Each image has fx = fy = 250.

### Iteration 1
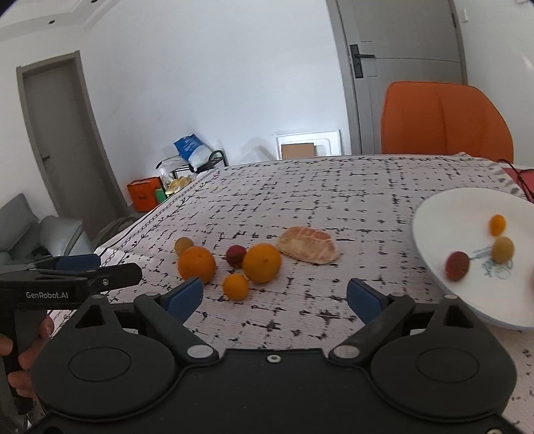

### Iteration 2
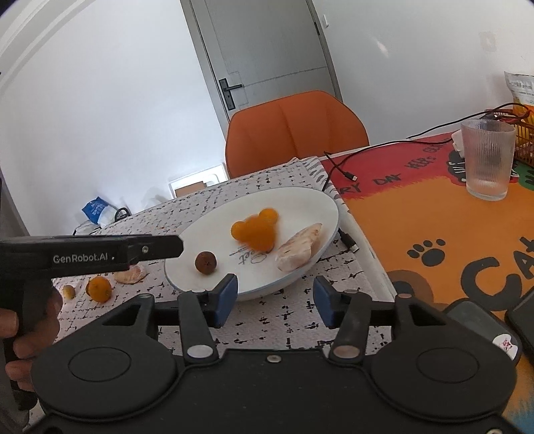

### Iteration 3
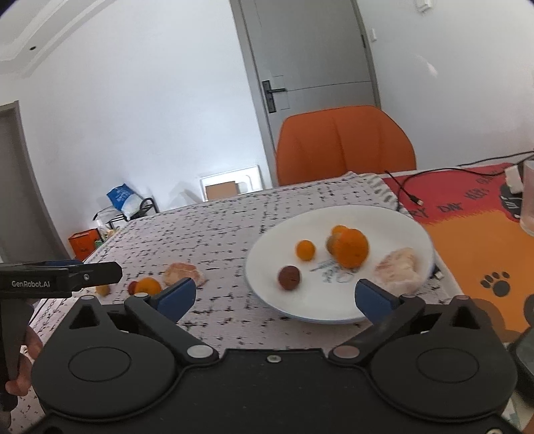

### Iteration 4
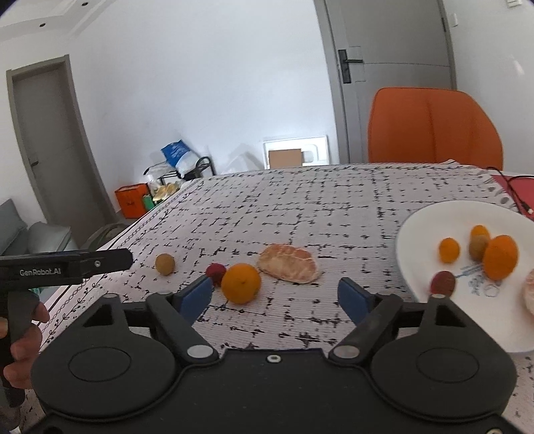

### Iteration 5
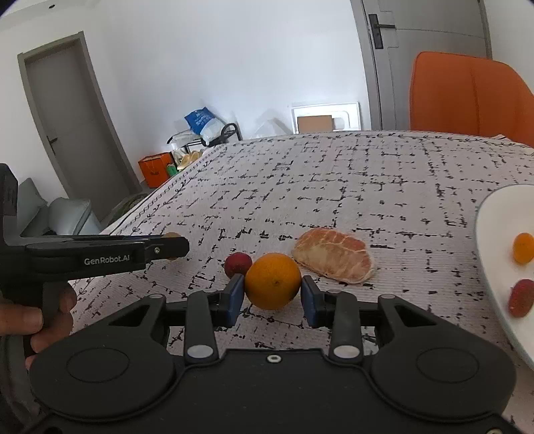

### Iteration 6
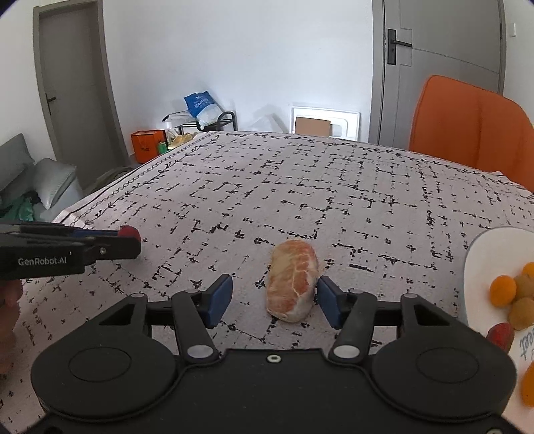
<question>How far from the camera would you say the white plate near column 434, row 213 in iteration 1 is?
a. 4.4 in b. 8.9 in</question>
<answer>b</answer>
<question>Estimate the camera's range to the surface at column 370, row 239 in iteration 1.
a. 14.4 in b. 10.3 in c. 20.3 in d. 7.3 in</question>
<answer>b</answer>
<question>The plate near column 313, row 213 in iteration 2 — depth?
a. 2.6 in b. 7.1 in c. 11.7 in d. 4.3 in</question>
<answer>c</answer>
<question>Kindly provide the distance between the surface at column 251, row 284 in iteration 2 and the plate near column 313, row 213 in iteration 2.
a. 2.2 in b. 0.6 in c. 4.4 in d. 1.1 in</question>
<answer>c</answer>
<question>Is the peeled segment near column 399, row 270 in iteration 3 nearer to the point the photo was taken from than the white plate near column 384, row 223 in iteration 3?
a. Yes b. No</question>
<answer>a</answer>
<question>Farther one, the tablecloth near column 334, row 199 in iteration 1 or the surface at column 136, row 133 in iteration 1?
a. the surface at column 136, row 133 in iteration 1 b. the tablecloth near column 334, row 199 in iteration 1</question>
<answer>a</answer>
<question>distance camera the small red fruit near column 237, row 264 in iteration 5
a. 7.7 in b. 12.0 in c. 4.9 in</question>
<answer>a</answer>
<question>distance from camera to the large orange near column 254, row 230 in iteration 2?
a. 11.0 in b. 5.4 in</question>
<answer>a</answer>
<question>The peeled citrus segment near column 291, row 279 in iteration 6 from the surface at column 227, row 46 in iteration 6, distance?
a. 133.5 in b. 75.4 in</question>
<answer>b</answer>
